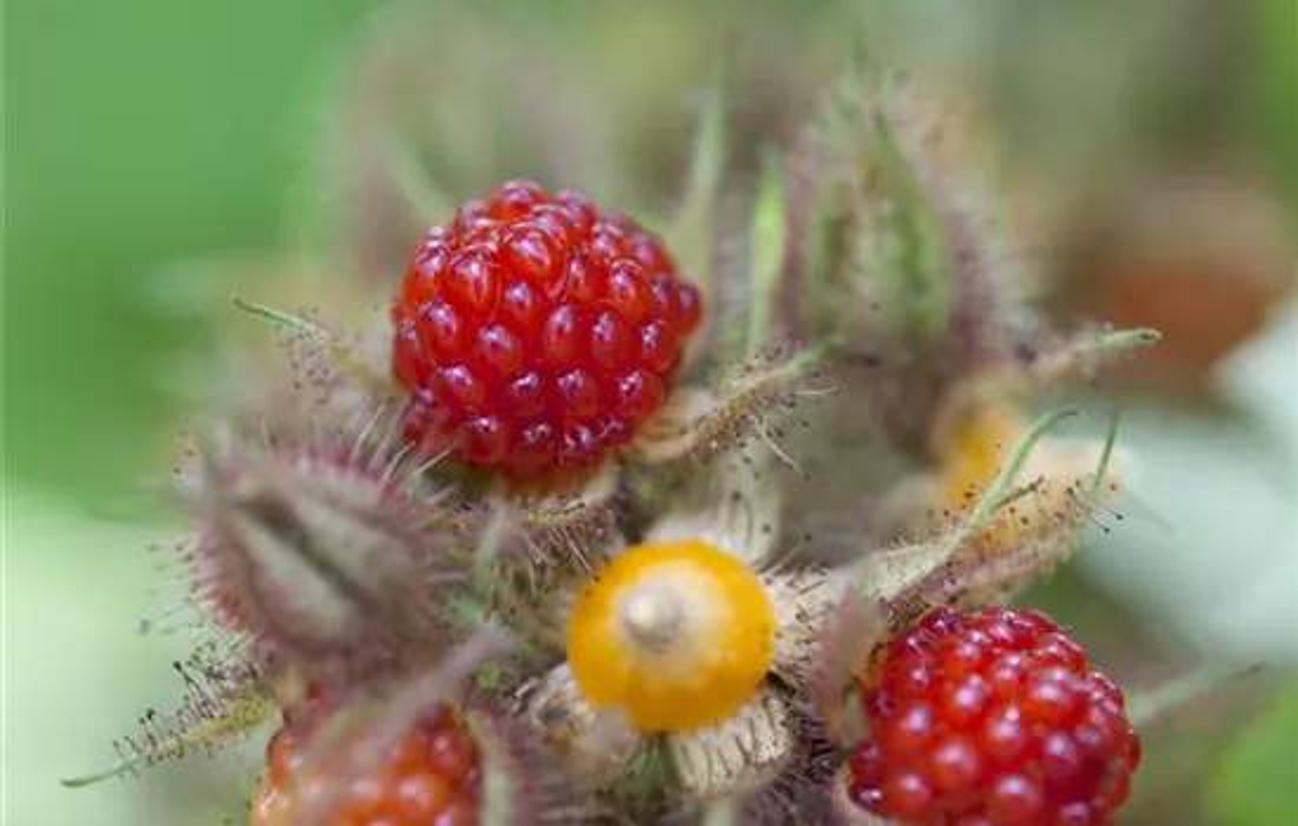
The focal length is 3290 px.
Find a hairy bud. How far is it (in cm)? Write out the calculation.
Pixel: (322, 560)
Opposite edges: (194, 487), (451, 636)
Size in the image = sqrt((451 - 194)**2 + (636 - 487)**2) = 297 px
Real size ~ 1.1 cm
Depth = focal length * real size / size in the image = 3290 * 1.1 / 297 = 12.2 cm
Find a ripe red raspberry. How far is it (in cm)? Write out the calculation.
Pixel: (536, 333)
Opposite edges: (407, 409), (671, 260)
Size in the image = sqrt((671 - 407)**2 + (409 - 260)**2) = 303 px
Real size ~ 1.1 cm
Depth = focal length * real size / size in the image = 3290 * 1.1 / 303 = 11.9 cm
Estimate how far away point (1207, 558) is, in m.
0.177
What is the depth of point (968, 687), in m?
0.118
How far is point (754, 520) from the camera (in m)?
0.129
